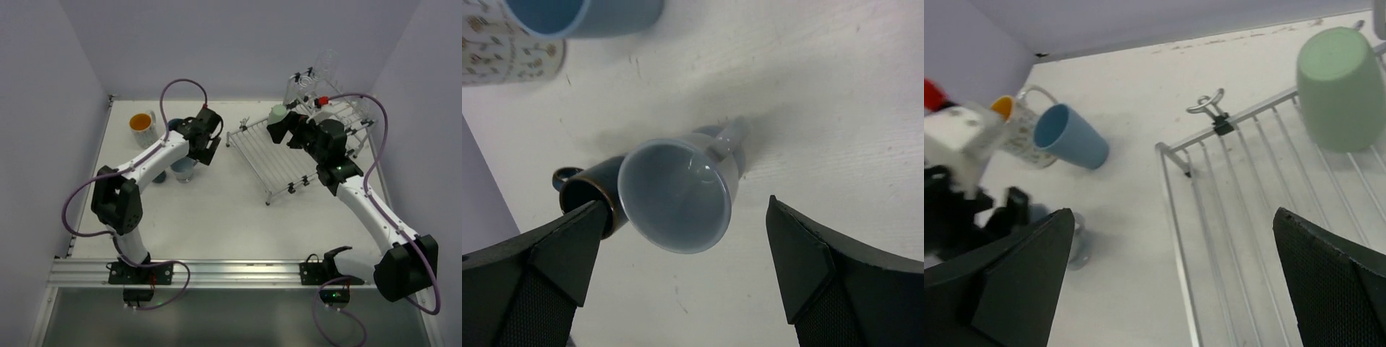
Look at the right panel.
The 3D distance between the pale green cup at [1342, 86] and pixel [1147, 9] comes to 45cm.
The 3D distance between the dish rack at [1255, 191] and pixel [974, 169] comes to 30cm.
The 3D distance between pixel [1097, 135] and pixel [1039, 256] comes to 45cm.
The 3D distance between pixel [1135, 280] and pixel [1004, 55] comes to 65cm.
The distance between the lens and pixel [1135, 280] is 46cm.
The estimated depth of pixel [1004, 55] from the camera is 83cm.
